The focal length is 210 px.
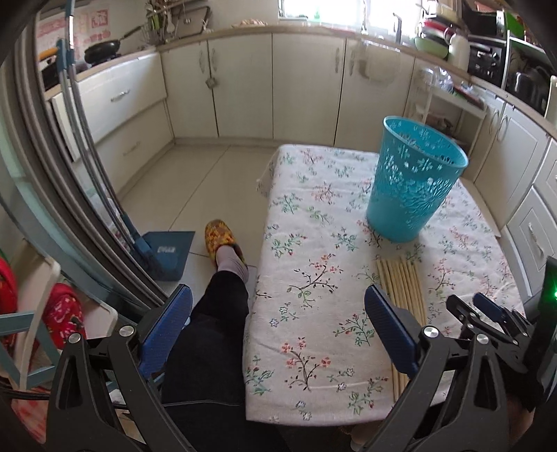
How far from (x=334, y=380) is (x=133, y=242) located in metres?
0.65

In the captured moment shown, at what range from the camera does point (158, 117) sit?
110.6 centimetres

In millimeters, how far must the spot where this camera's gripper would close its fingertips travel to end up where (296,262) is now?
145

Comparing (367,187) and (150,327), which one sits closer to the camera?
(150,327)

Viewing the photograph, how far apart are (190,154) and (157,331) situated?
56.60 inches

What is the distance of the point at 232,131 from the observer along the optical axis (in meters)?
1.25

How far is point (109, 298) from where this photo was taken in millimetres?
525

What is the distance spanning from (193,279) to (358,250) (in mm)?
618

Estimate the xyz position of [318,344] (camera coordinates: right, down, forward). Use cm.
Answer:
(4.4, 12.7, 20.0)

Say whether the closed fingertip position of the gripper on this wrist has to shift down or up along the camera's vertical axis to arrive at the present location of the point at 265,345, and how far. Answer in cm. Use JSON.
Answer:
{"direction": "down", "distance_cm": 9.0}

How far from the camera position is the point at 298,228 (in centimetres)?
31.1

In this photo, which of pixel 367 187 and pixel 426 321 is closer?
pixel 426 321

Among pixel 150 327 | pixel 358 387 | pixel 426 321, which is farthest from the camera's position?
pixel 426 321

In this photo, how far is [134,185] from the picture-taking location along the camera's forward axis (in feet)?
3.55

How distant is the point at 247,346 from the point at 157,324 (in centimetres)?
15.7

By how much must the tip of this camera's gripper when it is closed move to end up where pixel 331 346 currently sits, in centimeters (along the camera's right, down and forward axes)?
(5.9, 9.4, 6.8)

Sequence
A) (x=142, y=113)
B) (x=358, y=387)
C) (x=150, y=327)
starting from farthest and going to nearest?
1. (x=142, y=113)
2. (x=358, y=387)
3. (x=150, y=327)

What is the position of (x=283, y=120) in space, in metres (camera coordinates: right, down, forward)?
(0.038, -0.609, 1.138)

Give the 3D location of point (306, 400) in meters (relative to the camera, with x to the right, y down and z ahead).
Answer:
(0.029, 0.171, 0.157)

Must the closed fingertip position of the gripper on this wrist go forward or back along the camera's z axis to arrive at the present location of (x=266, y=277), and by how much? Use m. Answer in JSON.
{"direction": "forward", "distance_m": 0.126}

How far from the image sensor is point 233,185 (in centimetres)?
106.8

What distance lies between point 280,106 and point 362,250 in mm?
1062

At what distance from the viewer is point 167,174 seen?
1.16m

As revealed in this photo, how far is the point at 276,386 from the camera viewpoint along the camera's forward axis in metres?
0.17

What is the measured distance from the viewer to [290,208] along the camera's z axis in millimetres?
339

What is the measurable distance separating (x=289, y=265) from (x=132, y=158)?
1210 millimetres

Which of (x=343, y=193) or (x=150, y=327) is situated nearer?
(x=150, y=327)
